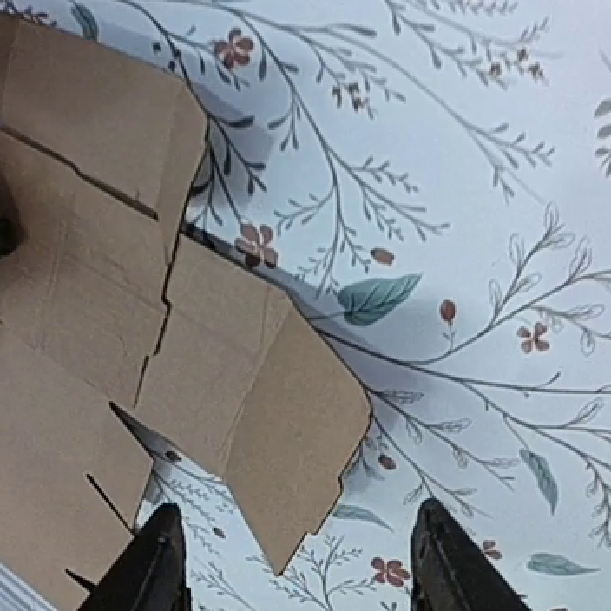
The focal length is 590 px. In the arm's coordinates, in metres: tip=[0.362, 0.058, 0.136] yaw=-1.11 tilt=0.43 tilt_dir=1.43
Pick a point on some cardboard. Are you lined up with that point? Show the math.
Cardboard: at (111, 313)
Where the gripper would land: (420, 304)
Error right in the picture ≈ -0.137 m
Error up in the picture ≈ -0.017 m
Picture right, in the arm's axes = (cos(yaw), sin(yaw)) = (cos(-1.11), sin(-1.11)) = (0.445, -0.896)
Picture up, in the arm's axes = (-sin(yaw), cos(yaw)) = (0.896, 0.445)
Move = error right * picture right + error up * picture up = -0.137 * (0.445, -0.896) + (-0.017) * (0.896, 0.445) = (-0.076, 0.115) m
Goal = tip + move = (0.362, 0.058) + (-0.076, 0.115) = (0.286, 0.173) m
Length of the move = sqrt((-0.076)^2 + 0.115^2) = 0.138 m
Lined up (within 0.02 m)? 0.138 >= 0.02, so no
